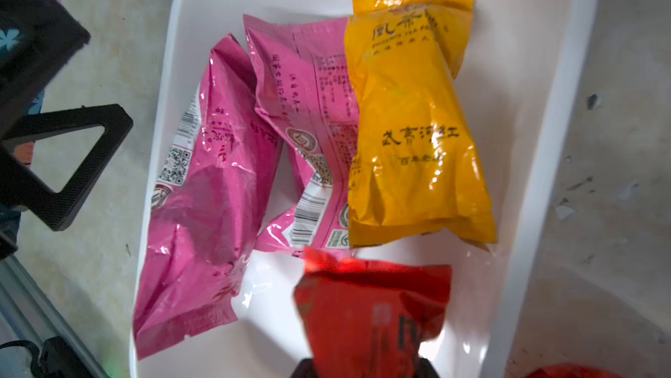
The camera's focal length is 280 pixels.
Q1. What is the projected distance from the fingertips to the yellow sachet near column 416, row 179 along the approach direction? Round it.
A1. 3 centimeters.

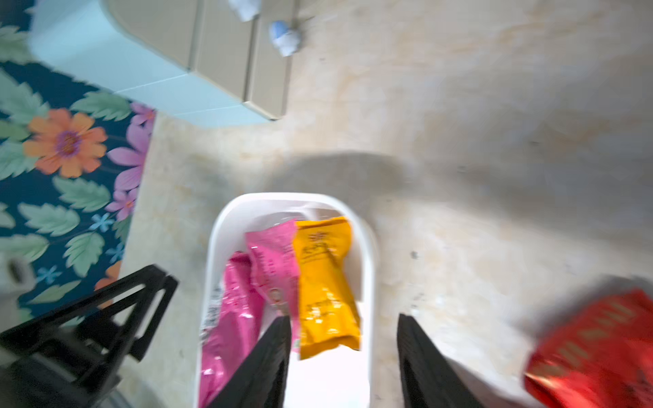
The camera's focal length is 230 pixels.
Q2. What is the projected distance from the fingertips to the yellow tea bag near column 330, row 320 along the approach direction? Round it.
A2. 6 centimeters.

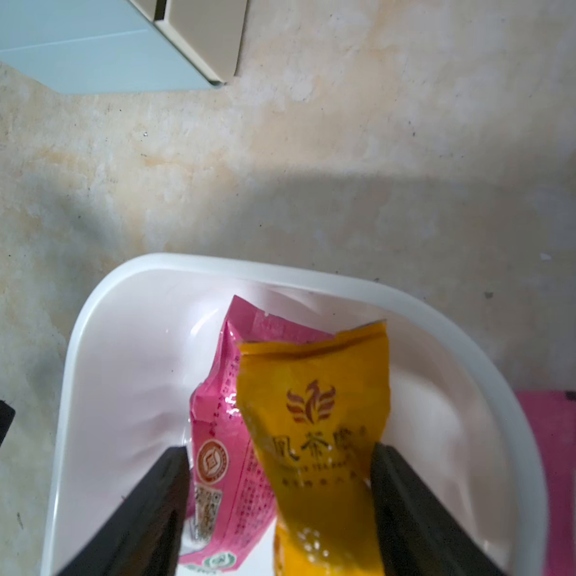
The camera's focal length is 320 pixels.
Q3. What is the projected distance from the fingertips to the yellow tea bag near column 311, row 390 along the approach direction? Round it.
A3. 1 centimeter.

